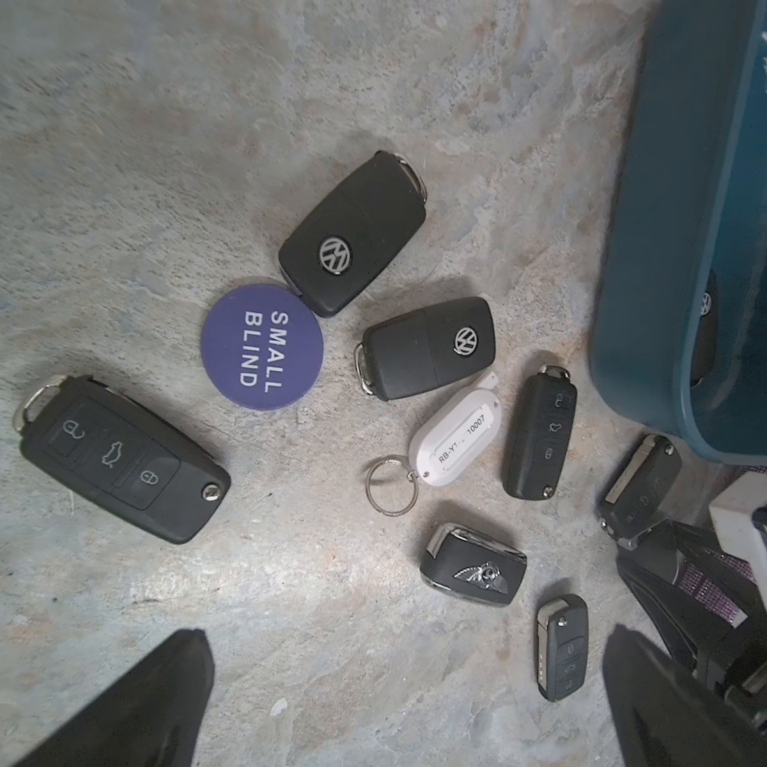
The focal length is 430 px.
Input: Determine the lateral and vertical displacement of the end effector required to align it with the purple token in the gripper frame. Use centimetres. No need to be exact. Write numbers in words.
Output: six centimetres to the left, three centimetres up
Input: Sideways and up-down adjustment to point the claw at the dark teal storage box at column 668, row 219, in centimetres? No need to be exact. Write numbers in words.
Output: twelve centimetres to the right, seven centimetres up
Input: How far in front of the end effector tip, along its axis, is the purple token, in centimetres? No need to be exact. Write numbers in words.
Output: ten centimetres
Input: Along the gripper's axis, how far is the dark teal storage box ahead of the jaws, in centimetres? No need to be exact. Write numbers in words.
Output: fifteen centimetres
